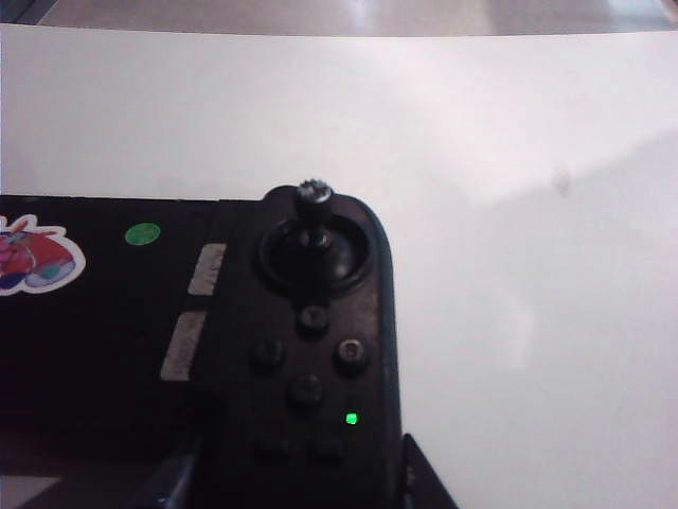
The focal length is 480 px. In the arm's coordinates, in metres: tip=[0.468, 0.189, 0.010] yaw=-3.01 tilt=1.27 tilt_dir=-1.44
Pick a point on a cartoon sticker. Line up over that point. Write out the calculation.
Cartoon sticker: pixel (40, 260)
Spot straight below the gripper: (300, 440)
Offset right in the picture ~ -0.081 m
Offset up in the picture ~ 0.054 m
Picture right, in the arm's axes = (cos(yaw), sin(yaw)) = (cos(-3.01), sin(-3.01)) = (-0.991, -0.131)
Picture up, in the arm's axes = (-sin(yaw), cos(yaw)) = (0.131, -0.991)
Move = offset right * picture right + offset up * picture up = -0.081 * (-0.991, -0.131) + 0.054 * (0.131, -0.991) = (0.087, -0.043) m
New position = tip + move = (0.468, 0.189) + (0.087, -0.043) = (0.555, 0.146) m
Distance to move = sqrt(0.087**2 + (-0.043)**2) = 0.097 m
Lined up before moving (within 0.02 m)? 0.097 >= 0.02, so no
